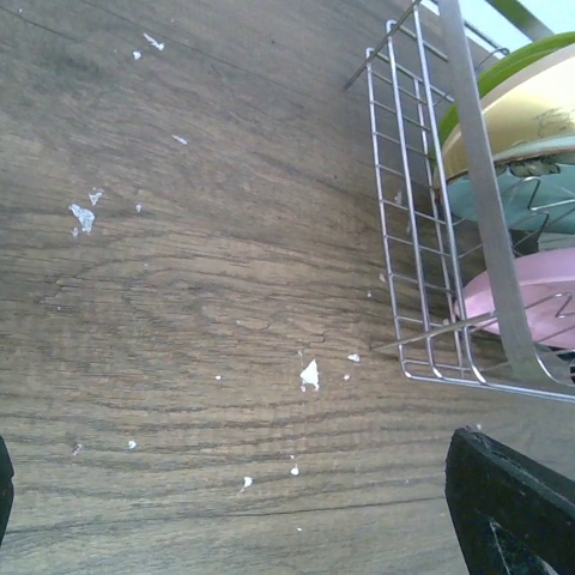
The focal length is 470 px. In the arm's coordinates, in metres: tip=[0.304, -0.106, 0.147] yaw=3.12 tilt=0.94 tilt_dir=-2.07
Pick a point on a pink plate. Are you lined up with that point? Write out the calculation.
Pink plate: at (564, 276)
Going straight down, the gripper lands at: (63, 467)
Offset right in the picture ≈ 0.228 m
Offset up in the picture ≈ 0.095 m
Picture right, in the arm's axes = (cos(yaw), sin(yaw)) = (cos(3.12), sin(3.12)) = (-1.000, 0.022)
Picture up, in the arm's axes = (-sin(yaw), cos(yaw)) = (-0.022, -1.000)
Move = offset right * picture right + offset up * picture up = 0.228 * (-1.000, 0.022) + 0.095 * (-0.022, -1.000) = (-0.230, -0.090) m
Goal = tip + move = (0.304, -0.106) + (-0.230, -0.090) = (0.074, -0.196) m
Distance to move = sqrt((-0.230)^2 + (-0.090)^2) = 0.247 m
Lined up (within 0.02 m)? 0.247 >= 0.02, so no
